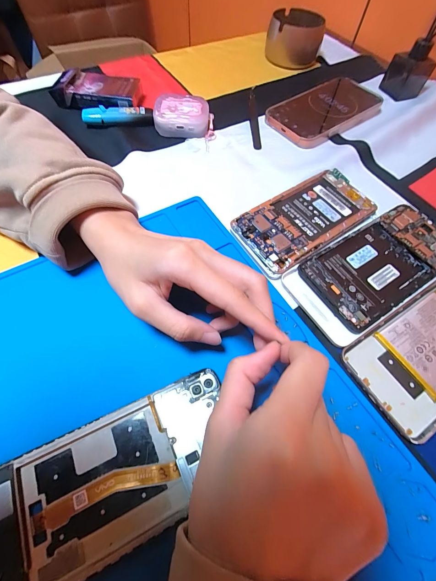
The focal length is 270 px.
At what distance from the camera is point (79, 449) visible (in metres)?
0.164

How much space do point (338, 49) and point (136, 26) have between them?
90.1cm

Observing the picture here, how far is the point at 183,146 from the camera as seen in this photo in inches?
12.72

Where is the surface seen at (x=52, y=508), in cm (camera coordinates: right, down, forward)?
(-9.3, 12.2, 15.0)

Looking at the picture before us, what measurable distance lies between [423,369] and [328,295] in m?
0.086

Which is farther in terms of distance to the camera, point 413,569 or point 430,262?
point 430,262

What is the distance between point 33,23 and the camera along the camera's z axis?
0.861m

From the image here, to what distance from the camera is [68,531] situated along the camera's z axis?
146mm

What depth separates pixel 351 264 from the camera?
0.237 meters

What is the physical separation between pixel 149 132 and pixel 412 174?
0.329m

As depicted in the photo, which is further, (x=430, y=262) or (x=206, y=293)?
(x=430, y=262)

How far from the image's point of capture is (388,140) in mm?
338

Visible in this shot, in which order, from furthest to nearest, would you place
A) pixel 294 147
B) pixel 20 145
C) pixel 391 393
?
pixel 294 147, pixel 20 145, pixel 391 393

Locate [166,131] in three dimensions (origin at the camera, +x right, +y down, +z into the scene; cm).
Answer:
(-6.2, -19.4, 32.7)

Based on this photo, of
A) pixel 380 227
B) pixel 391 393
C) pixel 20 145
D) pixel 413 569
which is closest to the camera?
pixel 413 569

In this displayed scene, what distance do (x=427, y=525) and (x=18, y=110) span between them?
43.1 centimetres

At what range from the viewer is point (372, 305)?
21.8 centimetres

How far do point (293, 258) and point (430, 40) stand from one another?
1.282 feet

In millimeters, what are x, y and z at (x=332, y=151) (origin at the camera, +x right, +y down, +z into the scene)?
(140, -171, 326)

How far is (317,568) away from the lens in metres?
0.094

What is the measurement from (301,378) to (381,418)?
0.117m

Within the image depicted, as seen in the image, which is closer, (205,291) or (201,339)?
(205,291)

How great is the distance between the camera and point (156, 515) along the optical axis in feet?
0.498
